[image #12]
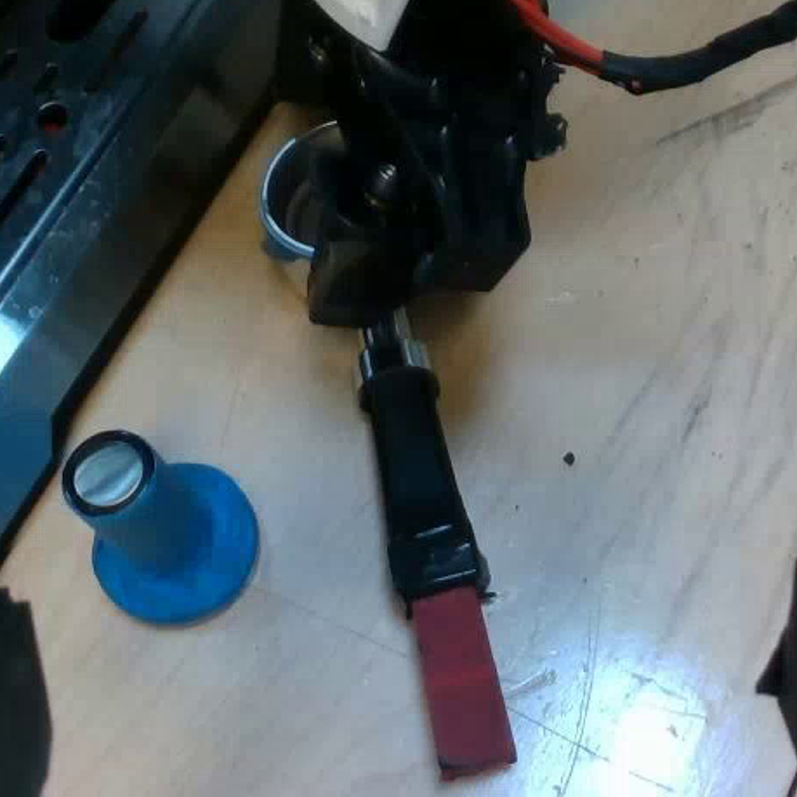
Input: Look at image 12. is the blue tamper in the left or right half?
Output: left
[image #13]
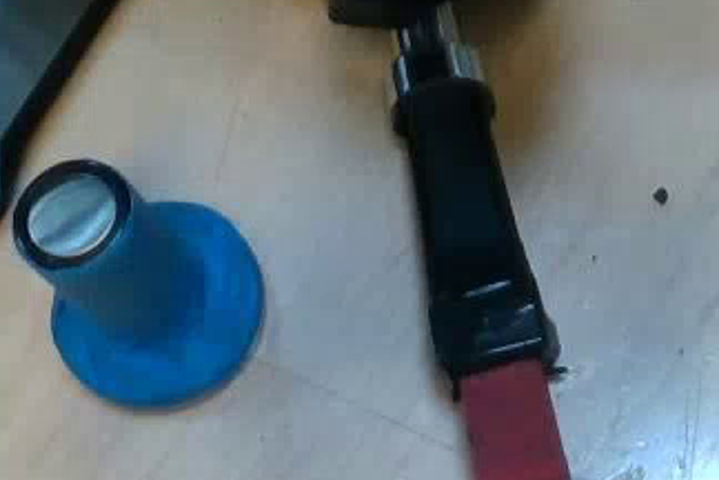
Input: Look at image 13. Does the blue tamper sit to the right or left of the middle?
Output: left
